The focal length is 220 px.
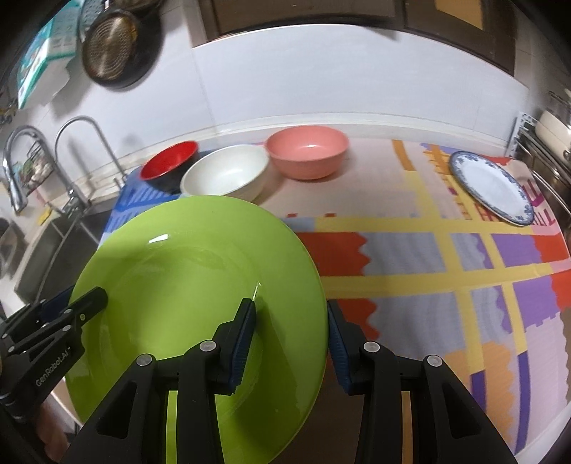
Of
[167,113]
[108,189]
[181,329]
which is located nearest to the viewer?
[181,329]

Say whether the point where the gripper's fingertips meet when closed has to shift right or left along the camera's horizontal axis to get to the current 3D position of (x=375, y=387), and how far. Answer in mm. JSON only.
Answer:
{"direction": "right", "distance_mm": 25}

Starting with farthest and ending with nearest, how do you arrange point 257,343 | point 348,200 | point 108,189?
1. point 108,189
2. point 348,200
3. point 257,343

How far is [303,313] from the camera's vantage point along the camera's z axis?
0.349ft

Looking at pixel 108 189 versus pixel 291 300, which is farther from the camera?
pixel 108 189

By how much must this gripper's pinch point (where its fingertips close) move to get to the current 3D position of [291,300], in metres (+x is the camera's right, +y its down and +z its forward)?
(0.000, -0.008, -0.016)

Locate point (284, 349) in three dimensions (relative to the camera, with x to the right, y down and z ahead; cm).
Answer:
(-0.2, 4.9, 9.6)

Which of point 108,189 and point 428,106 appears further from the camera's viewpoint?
point 108,189

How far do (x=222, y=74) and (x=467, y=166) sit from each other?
51.0 centimetres

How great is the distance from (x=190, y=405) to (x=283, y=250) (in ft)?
0.329

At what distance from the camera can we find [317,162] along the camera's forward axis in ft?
0.881

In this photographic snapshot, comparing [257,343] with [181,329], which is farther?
[181,329]

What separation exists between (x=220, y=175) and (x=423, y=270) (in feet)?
1.047

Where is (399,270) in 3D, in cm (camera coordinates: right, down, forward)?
(11.9, 2.7, 21.6)

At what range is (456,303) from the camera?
0.180 m

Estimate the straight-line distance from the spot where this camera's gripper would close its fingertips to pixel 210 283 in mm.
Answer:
57

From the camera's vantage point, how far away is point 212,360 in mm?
68

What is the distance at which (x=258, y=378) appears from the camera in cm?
9.1

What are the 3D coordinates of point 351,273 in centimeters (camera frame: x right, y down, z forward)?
(6.6, 2.9, 22.3)

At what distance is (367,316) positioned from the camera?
0.630ft

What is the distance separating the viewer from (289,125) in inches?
15.09

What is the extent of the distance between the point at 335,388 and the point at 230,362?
0.133m

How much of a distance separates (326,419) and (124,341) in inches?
6.88

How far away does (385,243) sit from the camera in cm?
24.1

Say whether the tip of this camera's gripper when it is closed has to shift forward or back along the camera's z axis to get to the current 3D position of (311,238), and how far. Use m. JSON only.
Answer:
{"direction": "forward", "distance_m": 0.129}

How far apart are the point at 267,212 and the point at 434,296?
188mm

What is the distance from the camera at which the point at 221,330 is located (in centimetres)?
8.4
